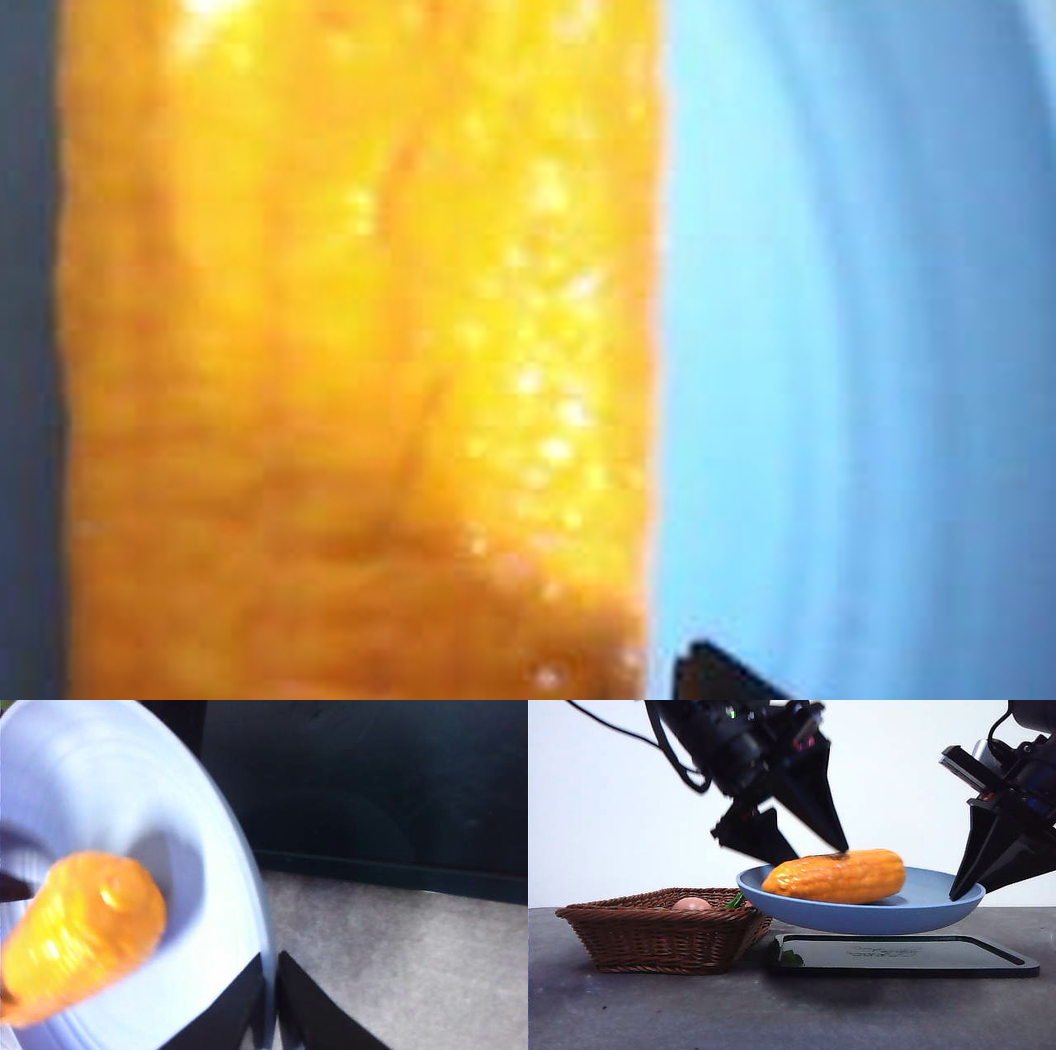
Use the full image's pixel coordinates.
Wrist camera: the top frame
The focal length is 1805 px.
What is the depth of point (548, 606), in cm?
12.8
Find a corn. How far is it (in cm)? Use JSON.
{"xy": [364, 506], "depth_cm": 12.6}
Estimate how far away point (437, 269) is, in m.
0.128
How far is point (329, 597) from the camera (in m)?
0.125
